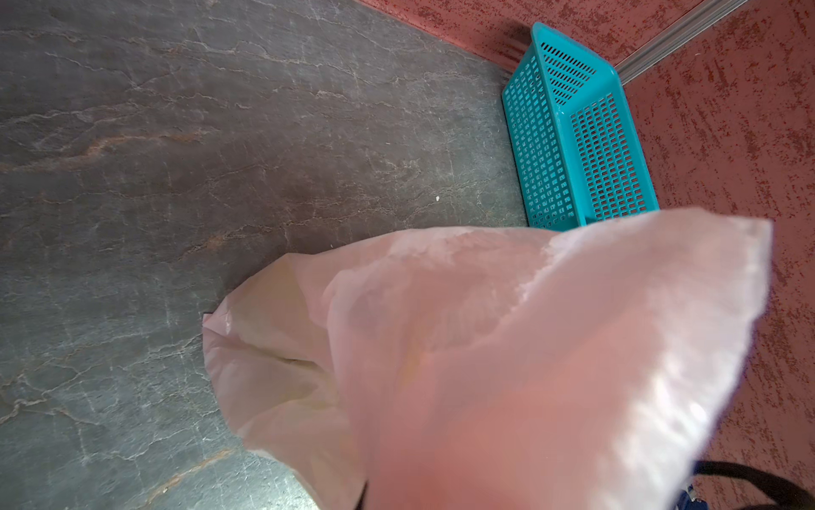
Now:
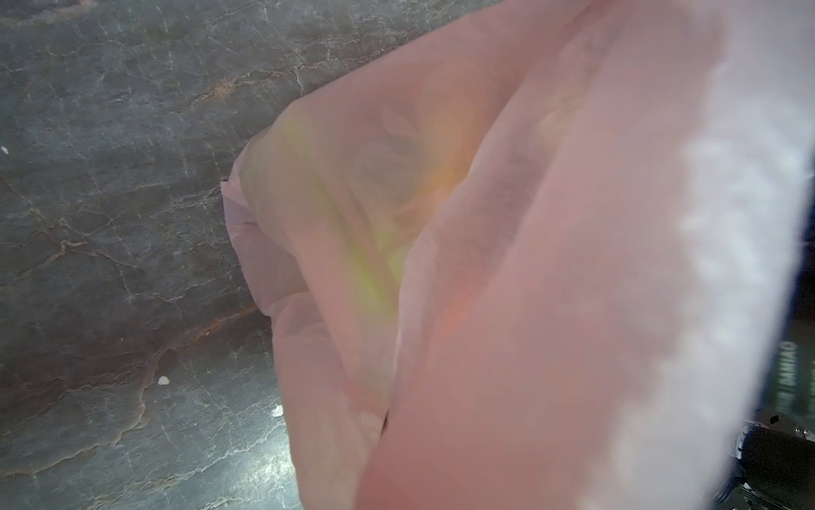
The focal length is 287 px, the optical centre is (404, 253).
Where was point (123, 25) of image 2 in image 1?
[128, 177]
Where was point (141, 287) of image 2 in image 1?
[99, 446]
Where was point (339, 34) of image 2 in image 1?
[325, 196]
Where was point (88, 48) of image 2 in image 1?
[87, 197]
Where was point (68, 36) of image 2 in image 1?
[67, 184]
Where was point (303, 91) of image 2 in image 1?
[289, 245]
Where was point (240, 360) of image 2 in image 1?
out of view
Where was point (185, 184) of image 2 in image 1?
[165, 334]
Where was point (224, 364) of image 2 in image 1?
out of view
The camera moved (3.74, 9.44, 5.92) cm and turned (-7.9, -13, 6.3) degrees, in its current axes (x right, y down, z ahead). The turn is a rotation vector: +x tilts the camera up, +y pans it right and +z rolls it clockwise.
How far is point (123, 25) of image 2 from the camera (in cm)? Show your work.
Same point in image 1: (128, 177)
Lens distortion: small, but non-square pixels can throw off triangulation
Depth ≈ 22.7 cm
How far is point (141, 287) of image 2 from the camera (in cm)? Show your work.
Same point in image 1: (99, 446)
Lens distortion: small, but non-square pixels can throw off triangulation
Depth ≈ 20.5 cm
